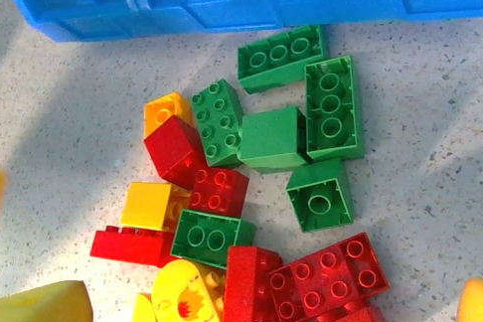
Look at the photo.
(1) How much left-right adjustment before the fingers are lined up with the red lego @ (249, 321)?
Solution: 0.4 in left.
(2) Quick sanity check: is the green lego @ (219, 112) closer than 10 in to the end effector tips?
Options: No | Yes
Solution: Yes
(3) How much further along its pointing direction must the tool tip go to reach the level of the small green plastic brick @ (271, 62)?
Options: 29.7 in | 15.7 in | 8.3 in
Solution: 8.3 in
